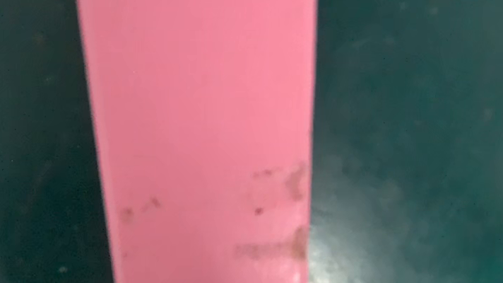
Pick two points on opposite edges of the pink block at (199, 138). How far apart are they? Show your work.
Physical size ≈ 2.7 cm
Endpoints: (96, 145), (311, 131)
Size in the image = √((311 - 96)² + (145 - 131)²) = 215 px
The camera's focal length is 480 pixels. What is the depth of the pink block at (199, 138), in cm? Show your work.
Depth = focal length × physical size / size in the image = 480 × 2.7 / 215 = 6.0 cm
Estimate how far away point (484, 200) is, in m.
0.08
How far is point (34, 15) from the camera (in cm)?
6.4
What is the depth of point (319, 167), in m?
0.08
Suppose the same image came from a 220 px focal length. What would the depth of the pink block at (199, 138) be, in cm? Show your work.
Depth = focal length × physical size / size in the image = 220 × 2.7 / 215 = 2.8 cm
